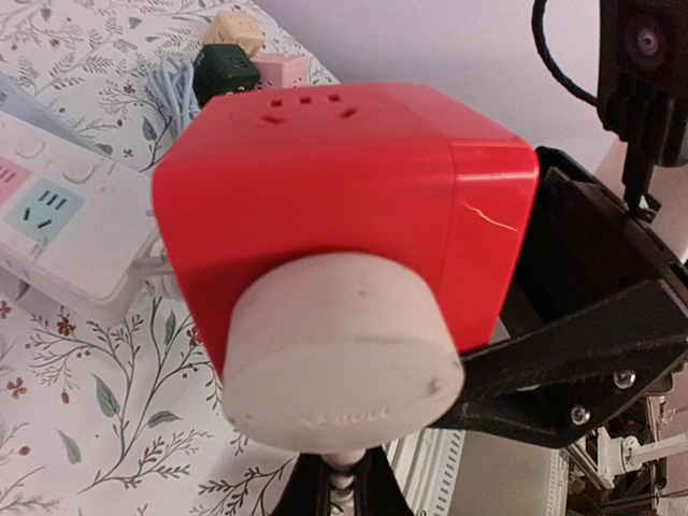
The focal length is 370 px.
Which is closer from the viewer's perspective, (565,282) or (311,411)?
(311,411)

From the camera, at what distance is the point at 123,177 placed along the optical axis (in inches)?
7.00

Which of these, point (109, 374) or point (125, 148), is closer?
point (109, 374)

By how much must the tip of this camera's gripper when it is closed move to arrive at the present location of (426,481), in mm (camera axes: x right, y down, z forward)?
(96, 206, 261)

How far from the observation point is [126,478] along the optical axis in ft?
0.617

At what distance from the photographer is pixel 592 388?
82 mm

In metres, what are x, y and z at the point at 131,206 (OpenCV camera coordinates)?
(-0.110, -0.024, 0.171)

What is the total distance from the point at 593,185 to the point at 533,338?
0.078 m

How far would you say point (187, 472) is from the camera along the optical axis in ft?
0.716

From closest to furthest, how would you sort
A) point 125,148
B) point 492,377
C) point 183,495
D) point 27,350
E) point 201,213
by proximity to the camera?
point 201,213 < point 492,377 < point 27,350 < point 183,495 < point 125,148

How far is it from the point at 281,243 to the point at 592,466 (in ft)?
3.517

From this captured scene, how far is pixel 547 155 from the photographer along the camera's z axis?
134mm

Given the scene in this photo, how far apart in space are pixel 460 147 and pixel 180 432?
10.58 inches

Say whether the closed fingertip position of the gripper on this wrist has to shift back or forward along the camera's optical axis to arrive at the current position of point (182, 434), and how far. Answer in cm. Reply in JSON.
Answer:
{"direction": "forward", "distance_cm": 13.7}

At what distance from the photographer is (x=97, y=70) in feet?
0.970

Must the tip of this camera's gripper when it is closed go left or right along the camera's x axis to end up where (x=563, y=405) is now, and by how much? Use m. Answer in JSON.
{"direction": "right", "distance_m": 0.067}

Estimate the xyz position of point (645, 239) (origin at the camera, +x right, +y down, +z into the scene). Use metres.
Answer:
(0.096, -0.004, 0.088)

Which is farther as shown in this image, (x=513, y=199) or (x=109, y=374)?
(x=109, y=374)

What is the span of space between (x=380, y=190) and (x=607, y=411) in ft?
0.308

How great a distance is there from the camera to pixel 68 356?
0.199 m

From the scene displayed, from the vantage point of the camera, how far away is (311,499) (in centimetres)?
6.1

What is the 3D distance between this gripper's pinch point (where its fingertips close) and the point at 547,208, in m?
0.109

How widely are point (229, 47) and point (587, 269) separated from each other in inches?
16.02

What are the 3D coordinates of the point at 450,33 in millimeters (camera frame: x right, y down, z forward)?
(194, -387, 550)

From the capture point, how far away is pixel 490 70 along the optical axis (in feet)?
1.863

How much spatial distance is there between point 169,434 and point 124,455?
0.038 metres

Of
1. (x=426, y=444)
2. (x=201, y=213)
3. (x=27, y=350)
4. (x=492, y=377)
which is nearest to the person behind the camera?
(x=201, y=213)
